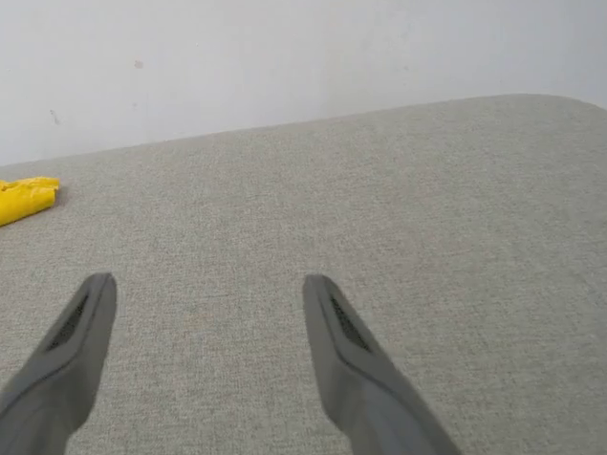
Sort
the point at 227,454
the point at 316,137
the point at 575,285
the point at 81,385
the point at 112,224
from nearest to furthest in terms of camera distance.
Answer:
the point at 81,385 < the point at 227,454 < the point at 575,285 < the point at 112,224 < the point at 316,137

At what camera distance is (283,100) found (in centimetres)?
58.2

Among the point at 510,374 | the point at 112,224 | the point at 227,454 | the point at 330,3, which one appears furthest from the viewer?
the point at 330,3

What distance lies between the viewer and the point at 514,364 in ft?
0.701

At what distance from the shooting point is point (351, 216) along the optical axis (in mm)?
298

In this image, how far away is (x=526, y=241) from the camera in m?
0.278

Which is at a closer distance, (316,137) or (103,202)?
(103,202)

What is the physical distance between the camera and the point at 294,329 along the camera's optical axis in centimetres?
22.5

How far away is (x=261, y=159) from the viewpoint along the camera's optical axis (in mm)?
377

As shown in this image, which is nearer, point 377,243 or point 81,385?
point 81,385

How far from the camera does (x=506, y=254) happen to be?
26.8cm

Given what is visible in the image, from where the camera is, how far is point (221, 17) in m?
0.519

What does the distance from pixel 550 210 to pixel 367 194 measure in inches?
4.04

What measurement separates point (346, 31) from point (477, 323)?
1.366 ft

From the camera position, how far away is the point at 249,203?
1.032 feet

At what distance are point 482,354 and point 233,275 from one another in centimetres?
12.2

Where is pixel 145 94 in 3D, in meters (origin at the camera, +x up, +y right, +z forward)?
(0.163, -0.190, 0.549)

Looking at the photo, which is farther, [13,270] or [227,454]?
[13,270]

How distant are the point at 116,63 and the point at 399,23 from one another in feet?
1.073

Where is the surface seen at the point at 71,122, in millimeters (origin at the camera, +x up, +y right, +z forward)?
(133, -291, 552)

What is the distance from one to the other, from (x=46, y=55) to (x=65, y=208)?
294 millimetres

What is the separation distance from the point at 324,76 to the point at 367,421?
0.539 m

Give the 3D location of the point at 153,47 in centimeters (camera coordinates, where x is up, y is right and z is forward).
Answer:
(20.9, -17.2, 52.2)
